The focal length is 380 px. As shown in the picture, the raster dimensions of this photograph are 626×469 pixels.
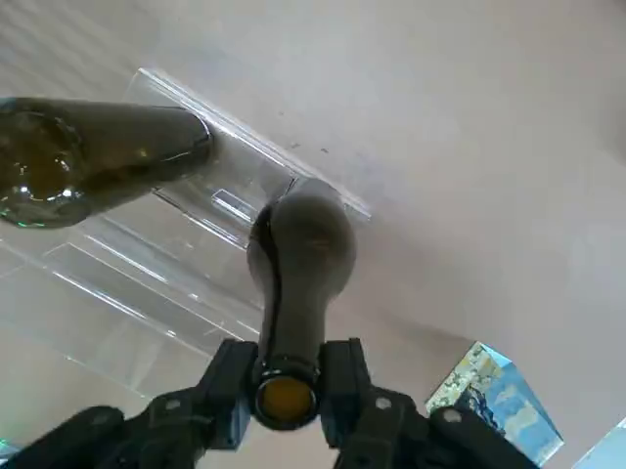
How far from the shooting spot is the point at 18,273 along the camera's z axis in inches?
18.84

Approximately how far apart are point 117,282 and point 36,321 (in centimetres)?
13.2

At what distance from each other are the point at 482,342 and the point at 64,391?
581 millimetres

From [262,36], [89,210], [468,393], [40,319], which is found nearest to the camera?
[89,210]

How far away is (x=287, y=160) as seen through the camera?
43.3 centimetres

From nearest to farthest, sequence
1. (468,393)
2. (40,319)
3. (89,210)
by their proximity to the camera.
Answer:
(89,210) < (468,393) < (40,319)

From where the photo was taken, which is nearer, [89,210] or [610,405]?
[89,210]

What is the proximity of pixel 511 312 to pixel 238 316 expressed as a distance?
0.350 meters

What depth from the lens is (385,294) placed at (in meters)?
0.478

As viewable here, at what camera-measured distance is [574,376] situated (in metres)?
0.506

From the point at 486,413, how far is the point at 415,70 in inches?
15.39

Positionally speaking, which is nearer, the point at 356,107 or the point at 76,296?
the point at 356,107

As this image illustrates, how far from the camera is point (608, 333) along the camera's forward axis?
487 mm

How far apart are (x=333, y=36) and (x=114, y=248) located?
357 millimetres

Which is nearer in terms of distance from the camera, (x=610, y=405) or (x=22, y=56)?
(x=22, y=56)

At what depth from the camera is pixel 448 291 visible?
47.5cm

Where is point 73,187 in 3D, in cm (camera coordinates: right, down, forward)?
(-12.8, -2.7, 19.9)

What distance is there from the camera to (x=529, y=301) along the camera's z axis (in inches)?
18.75

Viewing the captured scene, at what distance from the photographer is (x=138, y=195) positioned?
27.4 centimetres

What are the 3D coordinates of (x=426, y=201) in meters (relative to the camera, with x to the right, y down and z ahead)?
(0.130, -0.043, 0.443)

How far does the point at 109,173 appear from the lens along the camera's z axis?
22.1cm

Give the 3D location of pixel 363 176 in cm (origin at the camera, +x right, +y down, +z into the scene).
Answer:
(5.5, -7.2, 43.7)

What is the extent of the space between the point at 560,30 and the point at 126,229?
0.532m
